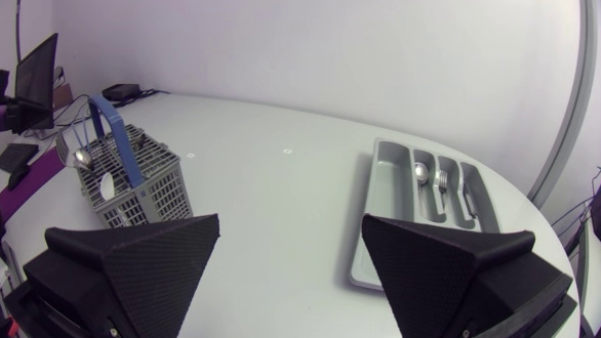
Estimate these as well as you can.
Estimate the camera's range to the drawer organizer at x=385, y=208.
Somewhere near 414 mm.

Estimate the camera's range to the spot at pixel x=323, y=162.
Somewhere near 530 mm.

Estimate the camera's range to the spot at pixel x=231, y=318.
Somewhere near 234 mm.

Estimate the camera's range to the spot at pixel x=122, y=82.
Somewhere near 979 mm.

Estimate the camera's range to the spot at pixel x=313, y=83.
Somewhere near 728 mm.

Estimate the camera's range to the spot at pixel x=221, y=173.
Somewhere near 471 mm.

